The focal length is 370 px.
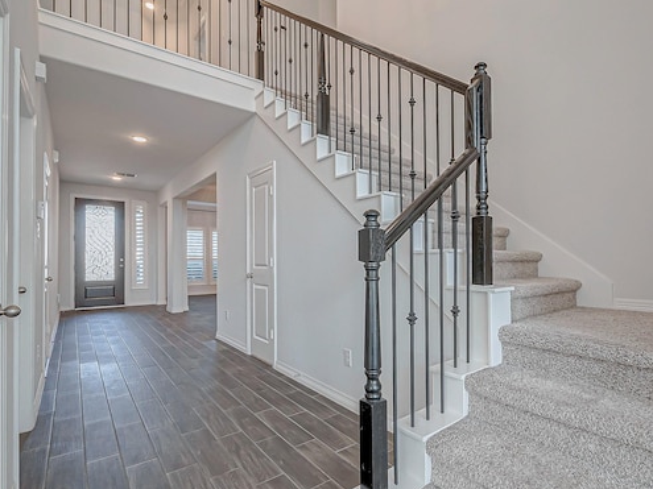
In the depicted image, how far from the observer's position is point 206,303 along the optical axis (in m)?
8.36

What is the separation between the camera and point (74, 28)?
3.04 meters

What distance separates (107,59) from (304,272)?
244 cm

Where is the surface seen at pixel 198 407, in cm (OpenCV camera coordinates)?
(-92, 118, 275)

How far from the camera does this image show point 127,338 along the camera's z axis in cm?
506

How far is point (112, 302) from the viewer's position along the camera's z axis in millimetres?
7856

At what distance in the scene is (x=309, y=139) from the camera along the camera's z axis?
312 centimetres

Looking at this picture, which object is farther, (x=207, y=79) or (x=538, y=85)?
(x=207, y=79)

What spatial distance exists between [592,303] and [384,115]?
2571mm

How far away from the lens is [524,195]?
2.75 metres

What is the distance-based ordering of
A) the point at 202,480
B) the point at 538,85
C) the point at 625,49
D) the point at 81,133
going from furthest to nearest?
the point at 81,133, the point at 538,85, the point at 625,49, the point at 202,480

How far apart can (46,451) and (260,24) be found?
13.9 ft

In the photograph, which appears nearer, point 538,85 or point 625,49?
point 625,49

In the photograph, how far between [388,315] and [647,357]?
136 centimetres

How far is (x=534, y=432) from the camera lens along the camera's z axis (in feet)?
4.55

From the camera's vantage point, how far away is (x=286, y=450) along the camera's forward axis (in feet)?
7.02

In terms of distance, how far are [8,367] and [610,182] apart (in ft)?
11.3

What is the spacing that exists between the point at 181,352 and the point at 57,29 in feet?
10.6

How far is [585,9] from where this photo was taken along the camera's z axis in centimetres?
240

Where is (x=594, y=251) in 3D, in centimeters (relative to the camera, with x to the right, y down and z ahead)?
(177, 4, 239)

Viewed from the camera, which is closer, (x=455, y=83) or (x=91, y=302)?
(x=455, y=83)

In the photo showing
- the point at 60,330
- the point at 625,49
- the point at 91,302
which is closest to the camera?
the point at 625,49

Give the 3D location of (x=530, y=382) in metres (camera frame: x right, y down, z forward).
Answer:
(0.85, 0.57, 1.52)
